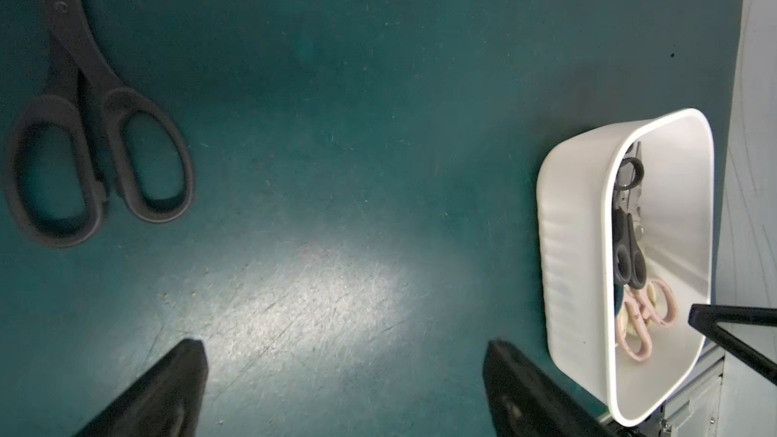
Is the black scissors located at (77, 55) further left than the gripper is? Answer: Yes.
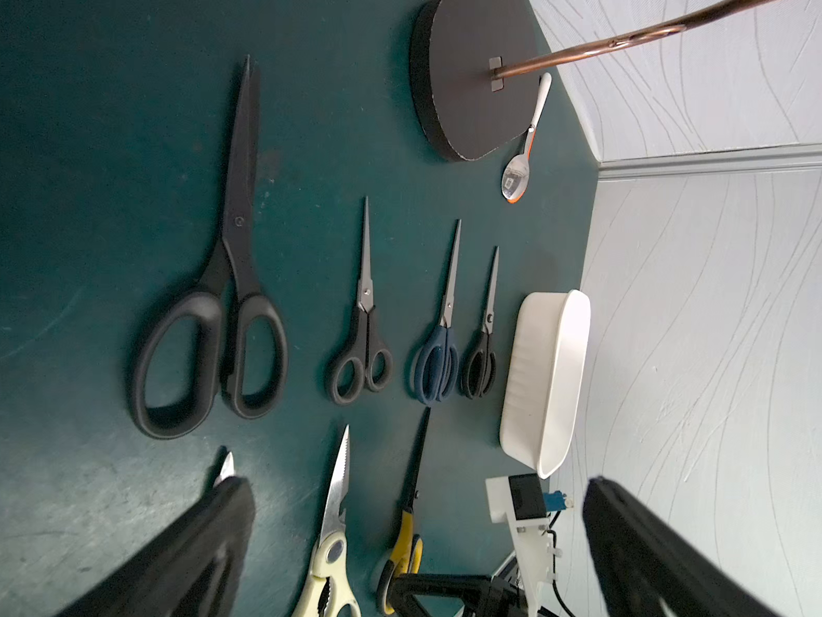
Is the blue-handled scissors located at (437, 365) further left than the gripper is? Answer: No.
